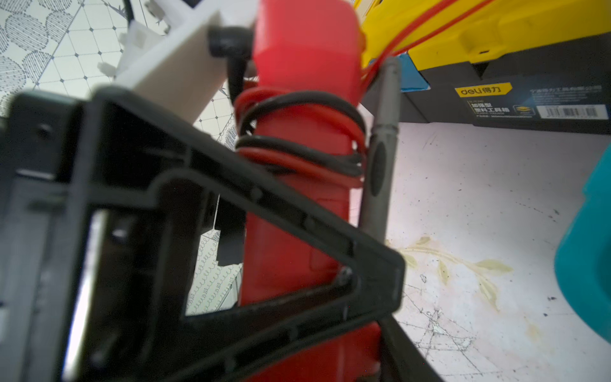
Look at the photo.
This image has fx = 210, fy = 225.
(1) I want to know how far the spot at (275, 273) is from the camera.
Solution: 7.3 cm.
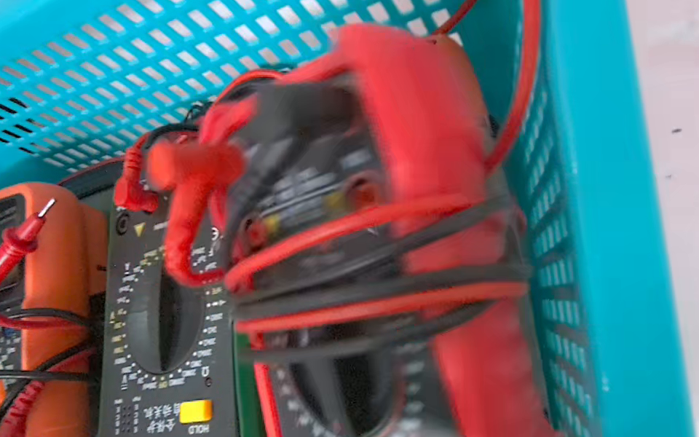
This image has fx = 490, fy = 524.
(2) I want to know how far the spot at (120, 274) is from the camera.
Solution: 23.0 cm.
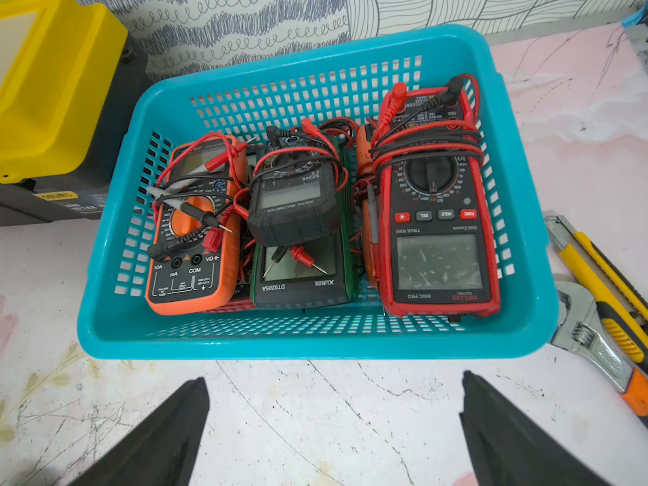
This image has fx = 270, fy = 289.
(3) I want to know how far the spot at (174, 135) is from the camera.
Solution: 32.0 cm.
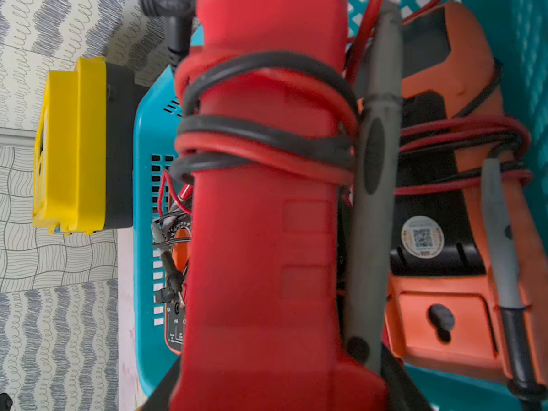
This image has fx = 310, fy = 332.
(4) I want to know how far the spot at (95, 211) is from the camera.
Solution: 31.5 cm.
